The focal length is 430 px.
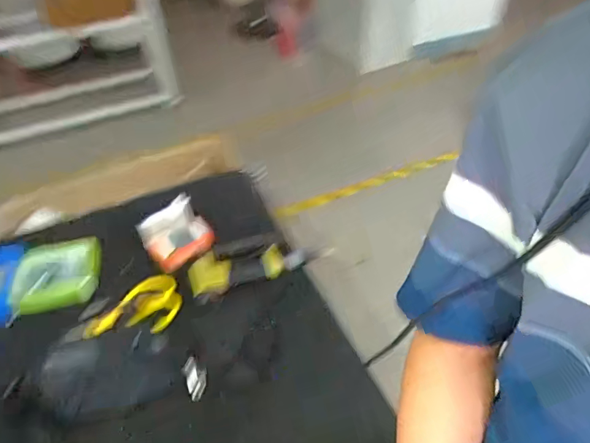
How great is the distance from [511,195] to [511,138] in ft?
0.12

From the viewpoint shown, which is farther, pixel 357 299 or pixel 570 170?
pixel 357 299

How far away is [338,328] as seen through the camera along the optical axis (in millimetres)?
798

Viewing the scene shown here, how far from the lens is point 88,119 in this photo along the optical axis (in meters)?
2.62

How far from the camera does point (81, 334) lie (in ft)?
2.56

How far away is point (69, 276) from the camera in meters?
0.84

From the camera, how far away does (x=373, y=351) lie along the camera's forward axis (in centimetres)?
78.2

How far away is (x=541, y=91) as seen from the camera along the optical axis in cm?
24.5

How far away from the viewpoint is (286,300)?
0.83 m

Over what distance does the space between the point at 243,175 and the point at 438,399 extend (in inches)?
34.16

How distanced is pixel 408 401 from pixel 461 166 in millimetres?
260

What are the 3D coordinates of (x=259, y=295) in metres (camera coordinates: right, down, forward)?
(-0.068, 0.142, 0.829)

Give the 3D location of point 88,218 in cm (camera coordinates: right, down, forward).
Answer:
(-50.5, -0.7, 105.8)

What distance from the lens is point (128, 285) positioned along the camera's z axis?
879 millimetres

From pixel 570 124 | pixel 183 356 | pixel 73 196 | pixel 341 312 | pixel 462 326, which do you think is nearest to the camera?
pixel 570 124

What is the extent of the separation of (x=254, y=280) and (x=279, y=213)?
0.88 meters

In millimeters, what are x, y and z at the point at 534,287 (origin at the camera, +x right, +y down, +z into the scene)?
(152, 42, 274)

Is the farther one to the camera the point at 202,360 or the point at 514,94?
the point at 202,360

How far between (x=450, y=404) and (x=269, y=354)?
0.39 metres

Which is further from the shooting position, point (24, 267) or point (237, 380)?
point (24, 267)

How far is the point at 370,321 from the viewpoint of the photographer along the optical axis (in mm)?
807

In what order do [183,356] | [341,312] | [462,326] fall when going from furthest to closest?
[341,312]
[183,356]
[462,326]
